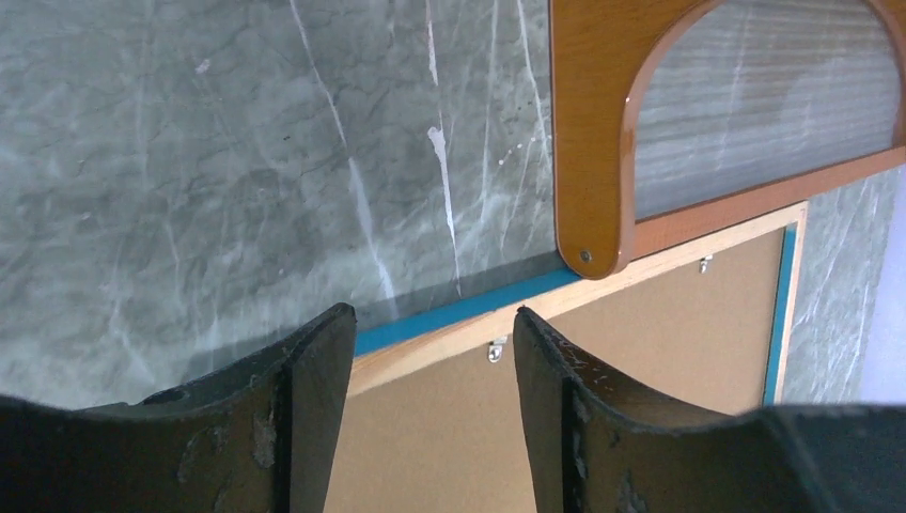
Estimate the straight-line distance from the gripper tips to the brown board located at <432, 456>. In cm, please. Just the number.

10.4

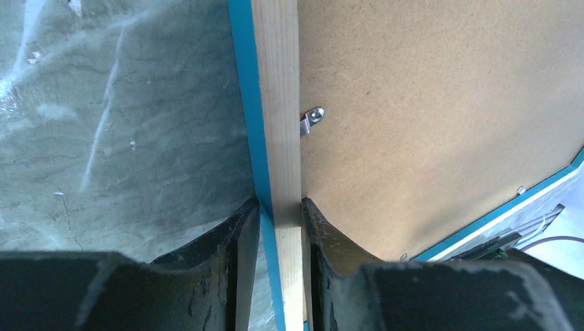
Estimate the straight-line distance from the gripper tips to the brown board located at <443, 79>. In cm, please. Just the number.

10.4

